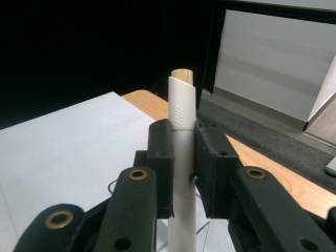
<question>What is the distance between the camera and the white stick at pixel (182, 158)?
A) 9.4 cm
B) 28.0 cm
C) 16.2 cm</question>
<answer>A)</answer>
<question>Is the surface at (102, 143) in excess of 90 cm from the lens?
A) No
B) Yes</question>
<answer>A)</answer>
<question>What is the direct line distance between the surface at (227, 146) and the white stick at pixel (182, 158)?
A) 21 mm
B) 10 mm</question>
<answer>A)</answer>
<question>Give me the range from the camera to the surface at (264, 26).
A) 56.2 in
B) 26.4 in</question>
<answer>A)</answer>
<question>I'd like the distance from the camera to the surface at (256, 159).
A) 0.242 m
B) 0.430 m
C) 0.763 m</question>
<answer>B)</answer>
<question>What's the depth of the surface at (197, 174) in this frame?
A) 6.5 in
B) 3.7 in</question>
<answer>B)</answer>
